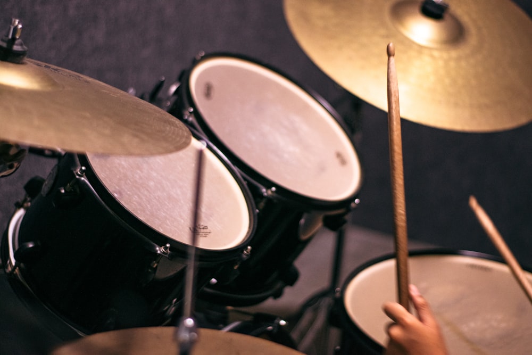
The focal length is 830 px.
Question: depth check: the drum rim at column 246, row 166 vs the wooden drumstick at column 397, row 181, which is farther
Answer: the drum rim

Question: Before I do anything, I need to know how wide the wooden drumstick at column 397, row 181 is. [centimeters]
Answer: 1.2 centimeters

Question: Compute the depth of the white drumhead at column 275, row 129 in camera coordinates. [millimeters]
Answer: 1321 millimeters

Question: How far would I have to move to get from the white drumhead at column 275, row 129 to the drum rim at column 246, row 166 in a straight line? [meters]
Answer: 0.182 meters

